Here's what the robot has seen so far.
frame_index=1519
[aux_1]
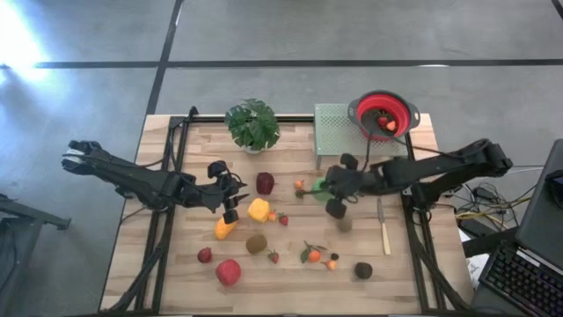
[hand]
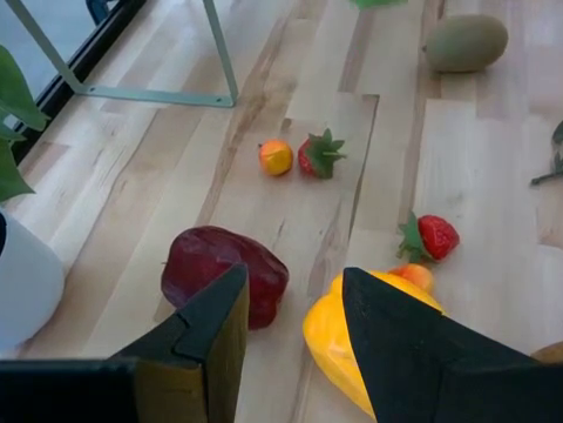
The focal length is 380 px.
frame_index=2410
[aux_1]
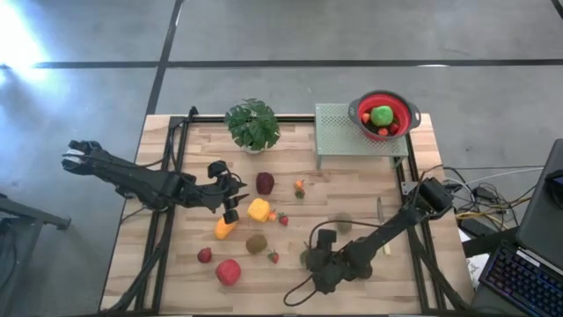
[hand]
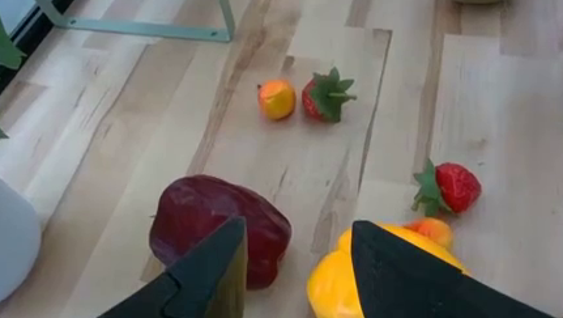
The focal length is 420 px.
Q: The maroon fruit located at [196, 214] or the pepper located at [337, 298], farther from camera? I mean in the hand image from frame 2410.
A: the maroon fruit
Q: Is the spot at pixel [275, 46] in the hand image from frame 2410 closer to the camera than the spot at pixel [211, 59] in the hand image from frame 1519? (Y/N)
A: Y
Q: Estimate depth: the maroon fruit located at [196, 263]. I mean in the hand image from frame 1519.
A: about 23.7 cm
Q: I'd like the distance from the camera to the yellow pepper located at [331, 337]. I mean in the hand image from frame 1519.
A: about 20.3 cm
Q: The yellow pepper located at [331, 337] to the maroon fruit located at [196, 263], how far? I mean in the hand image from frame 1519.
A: about 9.3 cm
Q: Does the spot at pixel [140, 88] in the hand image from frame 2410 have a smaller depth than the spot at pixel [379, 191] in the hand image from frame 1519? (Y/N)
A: N
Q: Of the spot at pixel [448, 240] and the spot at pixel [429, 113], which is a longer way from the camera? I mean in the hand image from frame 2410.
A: the spot at pixel [429, 113]
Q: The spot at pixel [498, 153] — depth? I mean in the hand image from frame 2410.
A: about 30.3 cm
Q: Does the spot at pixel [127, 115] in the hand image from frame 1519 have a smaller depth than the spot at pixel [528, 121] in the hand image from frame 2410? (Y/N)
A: N
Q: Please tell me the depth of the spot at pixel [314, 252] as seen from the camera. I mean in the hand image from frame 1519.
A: about 29.8 cm
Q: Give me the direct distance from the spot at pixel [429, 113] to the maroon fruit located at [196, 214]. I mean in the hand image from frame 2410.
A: about 19.6 cm
